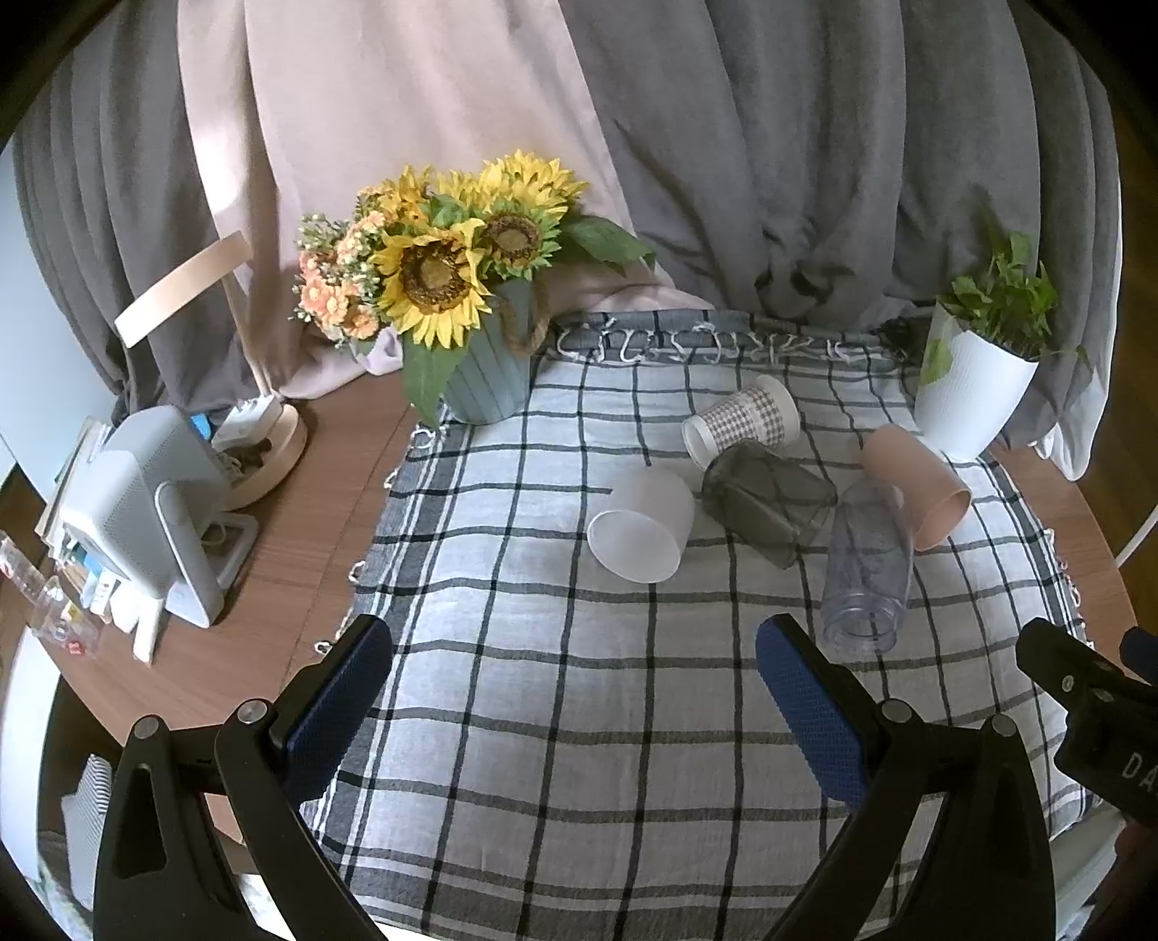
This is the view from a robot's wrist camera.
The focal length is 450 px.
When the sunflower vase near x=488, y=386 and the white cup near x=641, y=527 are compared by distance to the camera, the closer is the white cup.
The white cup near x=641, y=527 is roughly 0.06 m across.
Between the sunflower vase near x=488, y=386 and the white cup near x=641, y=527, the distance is 0.24 m.
